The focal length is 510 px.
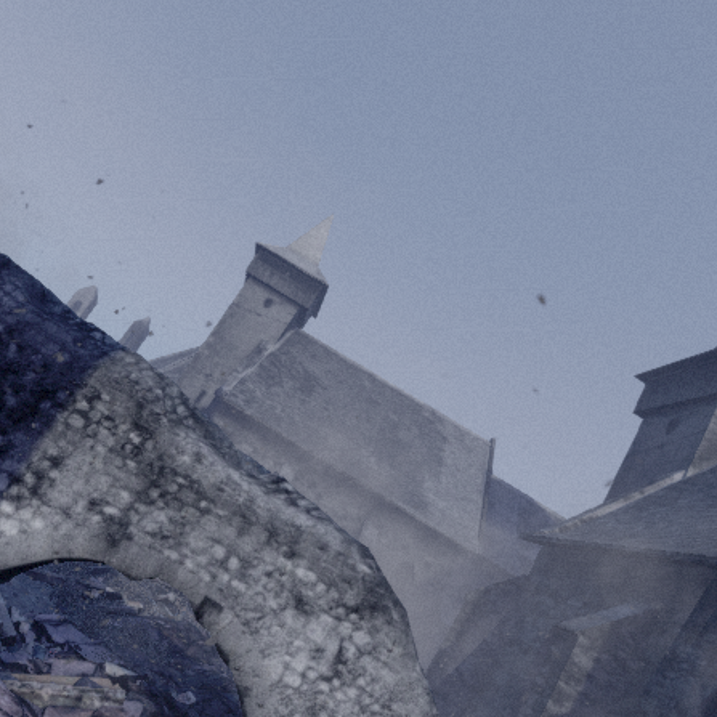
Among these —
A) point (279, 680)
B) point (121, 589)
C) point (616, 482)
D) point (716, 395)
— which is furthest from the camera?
point (616, 482)

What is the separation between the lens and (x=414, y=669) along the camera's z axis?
355 centimetres

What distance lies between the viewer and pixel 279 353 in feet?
85.4

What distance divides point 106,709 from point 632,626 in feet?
30.5

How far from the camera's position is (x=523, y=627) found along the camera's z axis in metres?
13.3

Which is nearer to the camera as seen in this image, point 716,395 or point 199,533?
point 199,533

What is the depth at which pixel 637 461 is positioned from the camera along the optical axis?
18.2m

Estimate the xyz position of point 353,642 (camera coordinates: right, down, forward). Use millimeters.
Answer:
(-44, 2071, 3566)

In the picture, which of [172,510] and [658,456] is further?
[658,456]

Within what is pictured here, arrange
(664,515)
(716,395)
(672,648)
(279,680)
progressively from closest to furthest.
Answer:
(279,680) < (672,648) < (664,515) < (716,395)

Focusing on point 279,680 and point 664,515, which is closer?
point 279,680

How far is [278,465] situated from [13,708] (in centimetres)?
1635

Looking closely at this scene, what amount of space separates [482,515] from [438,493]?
223 cm

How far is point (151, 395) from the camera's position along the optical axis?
13.2 ft

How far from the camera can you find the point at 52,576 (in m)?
10.1

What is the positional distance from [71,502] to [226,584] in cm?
136

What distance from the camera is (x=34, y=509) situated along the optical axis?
11.8ft

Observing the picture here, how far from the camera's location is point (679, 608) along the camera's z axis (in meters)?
9.78

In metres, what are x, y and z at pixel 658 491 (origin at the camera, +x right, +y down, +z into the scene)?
(8.37, 3.87, 15.40)

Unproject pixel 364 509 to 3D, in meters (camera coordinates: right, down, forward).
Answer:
(0.19, 6.67, 22.10)

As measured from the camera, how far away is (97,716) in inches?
242

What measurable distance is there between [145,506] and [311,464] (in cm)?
1883

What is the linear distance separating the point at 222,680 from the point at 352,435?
602 inches
